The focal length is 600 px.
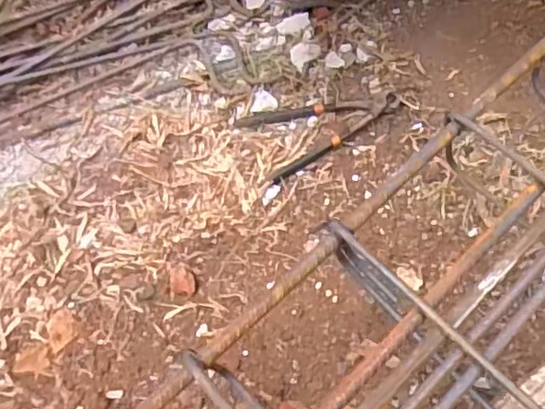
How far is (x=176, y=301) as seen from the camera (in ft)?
2.271

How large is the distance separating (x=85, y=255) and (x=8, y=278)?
0.293 ft

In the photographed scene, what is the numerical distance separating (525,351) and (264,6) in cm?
61.3

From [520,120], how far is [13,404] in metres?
0.671

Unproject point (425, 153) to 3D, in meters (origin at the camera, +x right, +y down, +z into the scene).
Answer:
(0.132, -0.043, 0.503)

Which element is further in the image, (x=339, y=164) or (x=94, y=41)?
(x=94, y=41)

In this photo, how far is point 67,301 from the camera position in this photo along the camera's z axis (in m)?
0.716

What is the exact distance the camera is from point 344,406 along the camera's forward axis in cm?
42.7

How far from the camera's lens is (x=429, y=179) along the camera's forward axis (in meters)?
0.724

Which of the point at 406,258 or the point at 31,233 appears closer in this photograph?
the point at 406,258

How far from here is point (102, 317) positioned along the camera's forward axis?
0.695 meters

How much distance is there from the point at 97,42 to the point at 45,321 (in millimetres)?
420

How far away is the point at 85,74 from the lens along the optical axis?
88.3 centimetres

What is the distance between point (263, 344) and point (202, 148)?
0.291m

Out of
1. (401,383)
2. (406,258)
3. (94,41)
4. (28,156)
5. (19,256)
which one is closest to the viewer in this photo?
(401,383)

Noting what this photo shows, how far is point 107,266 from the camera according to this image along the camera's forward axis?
72.5 centimetres

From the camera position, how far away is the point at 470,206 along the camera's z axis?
0.697m

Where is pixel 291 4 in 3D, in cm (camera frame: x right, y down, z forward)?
(3.0, -30.2, 89.5)

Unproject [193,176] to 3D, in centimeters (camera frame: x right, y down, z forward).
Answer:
(-9.9, -3.6, 78.0)

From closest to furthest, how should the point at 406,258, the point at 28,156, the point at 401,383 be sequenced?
the point at 401,383 < the point at 406,258 < the point at 28,156

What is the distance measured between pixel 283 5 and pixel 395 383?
0.646m

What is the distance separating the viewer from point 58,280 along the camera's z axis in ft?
2.390
